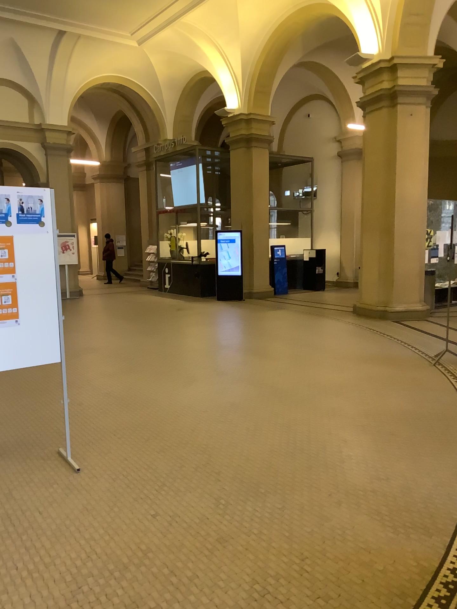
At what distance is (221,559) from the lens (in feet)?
8.11

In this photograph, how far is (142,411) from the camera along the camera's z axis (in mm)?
4590

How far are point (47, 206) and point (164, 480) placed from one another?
1988 millimetres

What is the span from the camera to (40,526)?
2.78 m

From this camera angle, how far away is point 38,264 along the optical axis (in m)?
3.39

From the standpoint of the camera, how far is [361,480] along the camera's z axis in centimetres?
324

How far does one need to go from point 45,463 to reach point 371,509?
2.20m

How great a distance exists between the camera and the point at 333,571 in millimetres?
2381

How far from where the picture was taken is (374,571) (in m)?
2.38

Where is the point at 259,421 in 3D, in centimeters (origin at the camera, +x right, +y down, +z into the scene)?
(27, 106, 433)

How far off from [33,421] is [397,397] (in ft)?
10.9

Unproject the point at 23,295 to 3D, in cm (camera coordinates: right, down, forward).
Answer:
(-136, -2, 337)

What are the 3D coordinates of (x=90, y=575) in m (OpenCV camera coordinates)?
(-0.64, 1.30, 2.37)

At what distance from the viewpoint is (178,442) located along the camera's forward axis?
3908mm

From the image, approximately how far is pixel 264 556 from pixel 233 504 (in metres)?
0.52

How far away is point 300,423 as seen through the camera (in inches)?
167
